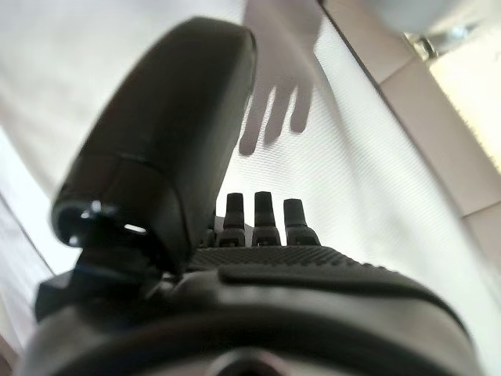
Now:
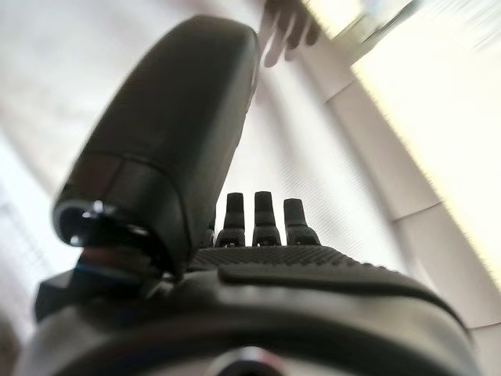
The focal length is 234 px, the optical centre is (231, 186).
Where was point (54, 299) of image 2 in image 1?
on the gripper
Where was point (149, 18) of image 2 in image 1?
out of view
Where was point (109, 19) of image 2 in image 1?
out of view
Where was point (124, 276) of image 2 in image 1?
on the gripper
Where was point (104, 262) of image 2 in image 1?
on the gripper
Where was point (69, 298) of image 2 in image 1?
on the gripper
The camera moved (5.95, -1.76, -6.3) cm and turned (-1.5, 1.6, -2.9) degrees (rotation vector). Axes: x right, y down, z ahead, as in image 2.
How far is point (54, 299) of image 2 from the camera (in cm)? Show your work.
In image 1: it moves with the camera, so can't triangulate
Depth by eye ≈ 5.3 cm
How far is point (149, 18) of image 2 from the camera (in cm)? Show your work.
In image 1: out of view, so can't triangulate
Depth by eye ≈ 33.4 cm
